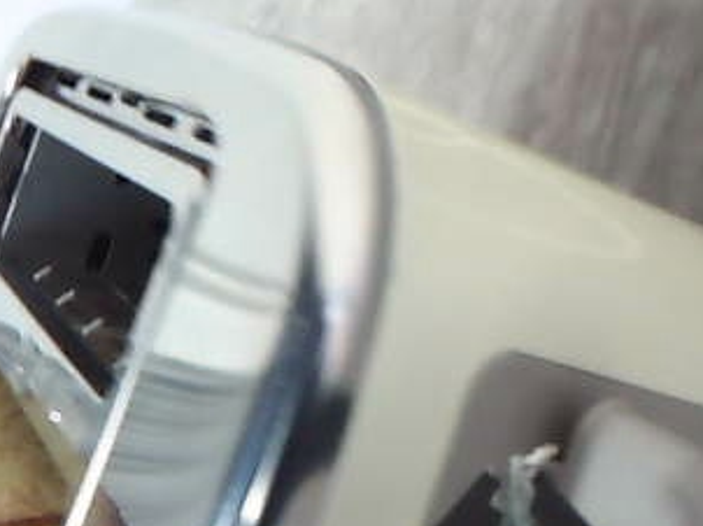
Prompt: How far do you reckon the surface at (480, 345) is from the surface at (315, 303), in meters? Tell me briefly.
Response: The distance from the surface at (480, 345) to the surface at (315, 303) is 0.026 meters.

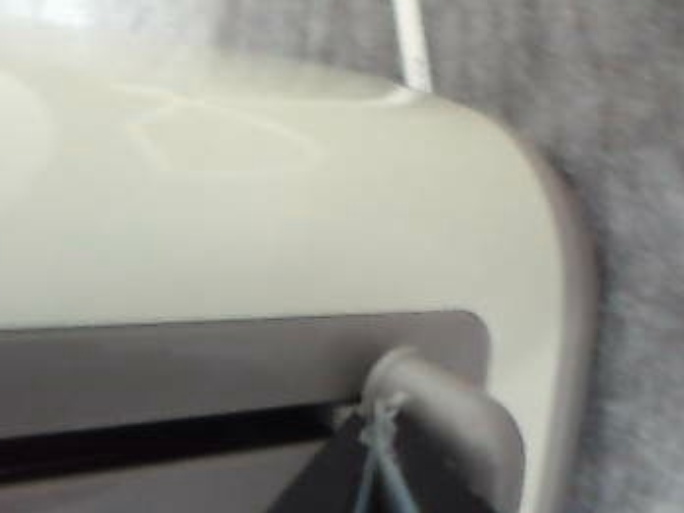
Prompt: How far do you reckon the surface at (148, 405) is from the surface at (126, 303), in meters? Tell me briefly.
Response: The distance from the surface at (148, 405) to the surface at (126, 303) is 0.016 meters.

